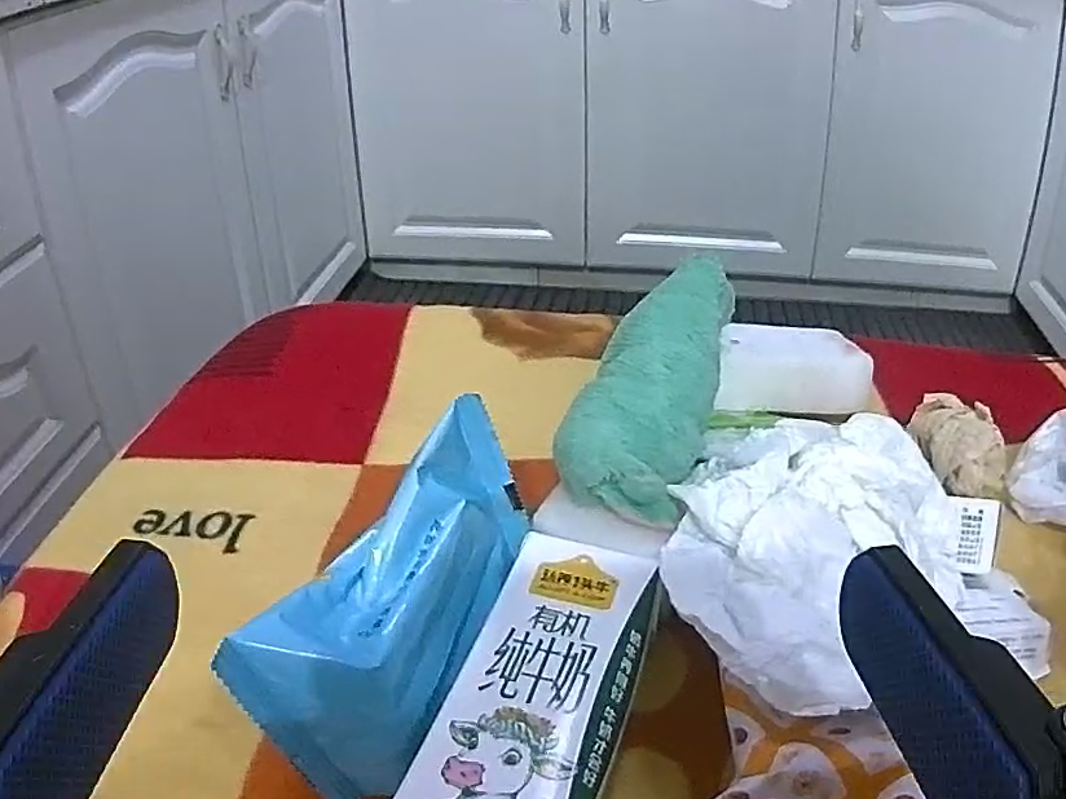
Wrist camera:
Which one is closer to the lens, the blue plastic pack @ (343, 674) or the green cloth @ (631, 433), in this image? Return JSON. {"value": "blue plastic pack"}
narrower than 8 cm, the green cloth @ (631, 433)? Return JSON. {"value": true}
